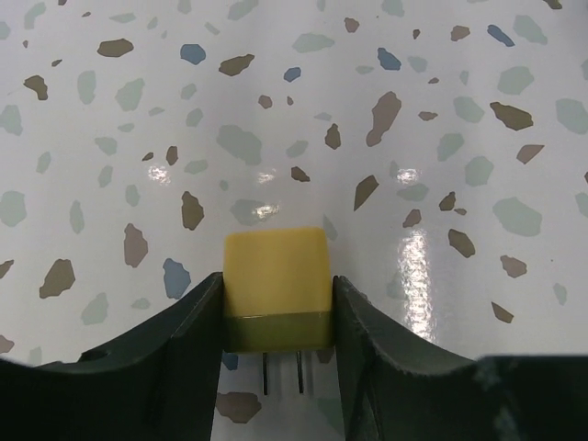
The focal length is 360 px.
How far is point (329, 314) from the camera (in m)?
0.128
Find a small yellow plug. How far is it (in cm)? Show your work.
Pixel: (277, 262)
Endpoints: (275, 230), (280, 351)
Size in the image = √((280 − 275)² + (351 − 230)²) = 121 px
Real size ≈ 4.4 cm
Distance from the camera = focal length × real size / size in the image = 360 × 4.4 / 121 = 13.1 cm
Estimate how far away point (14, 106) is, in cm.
19.3
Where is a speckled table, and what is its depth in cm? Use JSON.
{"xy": [413, 110], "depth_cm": 17.3}
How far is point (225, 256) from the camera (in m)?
0.136
